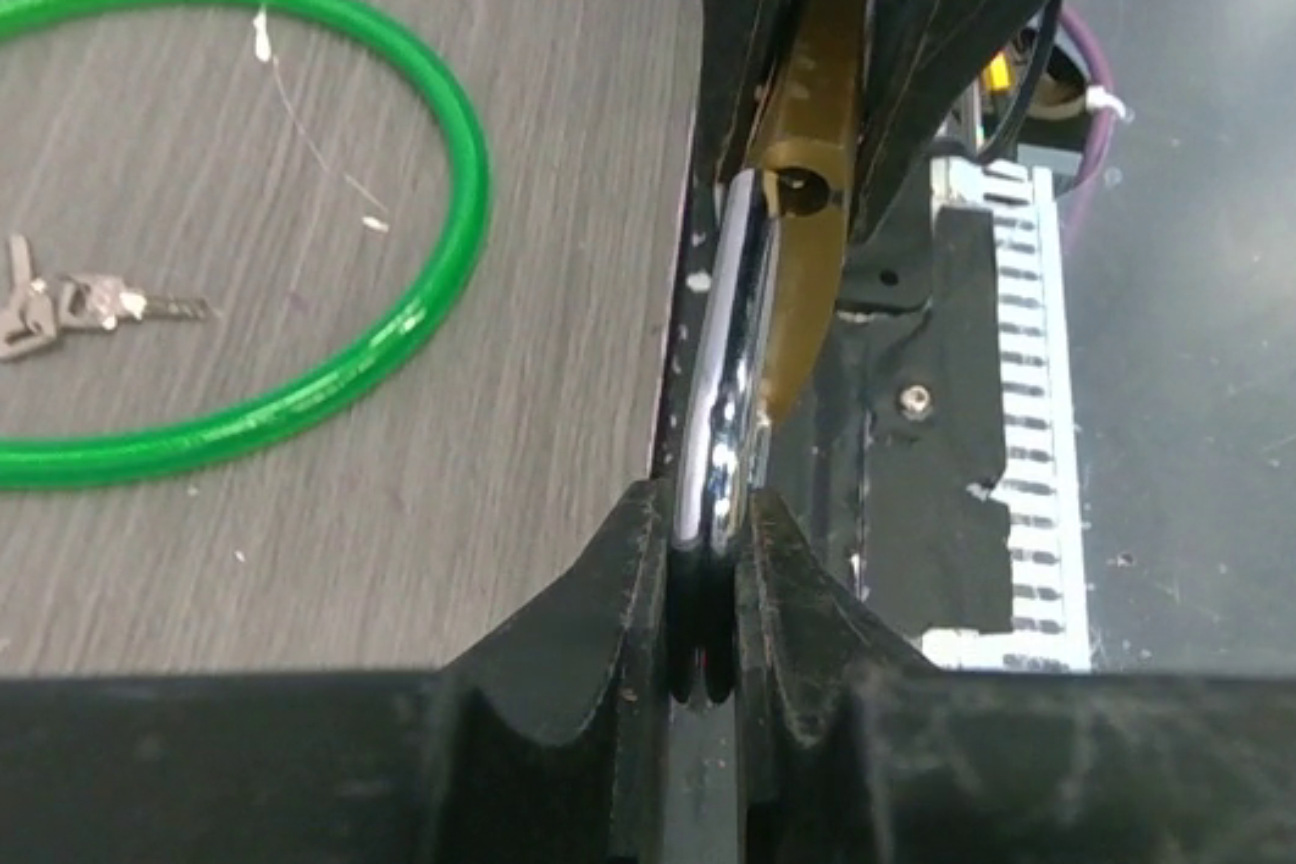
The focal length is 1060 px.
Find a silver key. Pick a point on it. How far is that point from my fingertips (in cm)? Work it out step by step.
Where the fingertips would meet: at (694, 512), depth ≈ 14.9 cm
Silver key: at (103, 303), depth ≈ 30.5 cm
Forward = object depth − fingertip depth = 30.5 − 14.9 = 15.6 cm
Right of the fingertips ≈ -17.6 cm
Down from the fingertips ≈ -4.1 cm
Distance = √(forward² + right² + down²) = √(15.6² + (-17.6)² + (-4.1)²) = 23.9 cm
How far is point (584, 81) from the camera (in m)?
0.369
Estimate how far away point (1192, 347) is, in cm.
35.2
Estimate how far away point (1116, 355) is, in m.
0.347
